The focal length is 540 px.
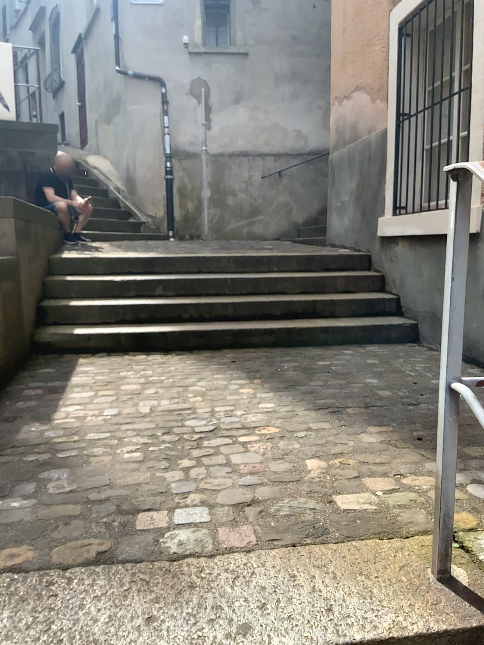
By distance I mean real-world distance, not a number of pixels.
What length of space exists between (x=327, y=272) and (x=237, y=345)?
139 cm

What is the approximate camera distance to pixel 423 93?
13.2ft

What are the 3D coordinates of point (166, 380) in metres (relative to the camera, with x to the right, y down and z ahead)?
(-0.40, 0.35, 2.94)

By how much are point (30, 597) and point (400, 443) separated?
1.35 metres

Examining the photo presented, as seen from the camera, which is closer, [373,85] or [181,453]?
[181,453]

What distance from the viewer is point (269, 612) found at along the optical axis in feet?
3.63

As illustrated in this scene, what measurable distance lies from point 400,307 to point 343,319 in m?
0.53

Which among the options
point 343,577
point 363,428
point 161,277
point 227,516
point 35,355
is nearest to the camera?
point 343,577

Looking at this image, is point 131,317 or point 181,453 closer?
point 181,453

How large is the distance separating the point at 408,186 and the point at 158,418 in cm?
291

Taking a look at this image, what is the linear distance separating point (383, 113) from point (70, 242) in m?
2.93

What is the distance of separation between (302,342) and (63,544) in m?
2.63

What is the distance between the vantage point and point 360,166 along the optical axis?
479cm

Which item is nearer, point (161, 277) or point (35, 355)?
point (35, 355)

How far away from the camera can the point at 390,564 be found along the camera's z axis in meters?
1.26

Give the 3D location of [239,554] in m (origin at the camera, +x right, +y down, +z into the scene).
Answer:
(0.00, 0.58, 1.31)

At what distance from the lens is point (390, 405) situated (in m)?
2.46

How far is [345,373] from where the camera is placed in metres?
3.07

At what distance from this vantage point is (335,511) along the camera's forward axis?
151 centimetres

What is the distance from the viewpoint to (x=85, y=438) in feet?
6.81

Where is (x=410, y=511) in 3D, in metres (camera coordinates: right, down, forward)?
(0.47, 0.54, 1.50)

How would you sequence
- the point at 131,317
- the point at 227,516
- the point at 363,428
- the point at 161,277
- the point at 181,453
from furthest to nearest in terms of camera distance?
the point at 161,277 → the point at 131,317 → the point at 363,428 → the point at 181,453 → the point at 227,516

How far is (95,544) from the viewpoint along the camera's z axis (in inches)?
53.1
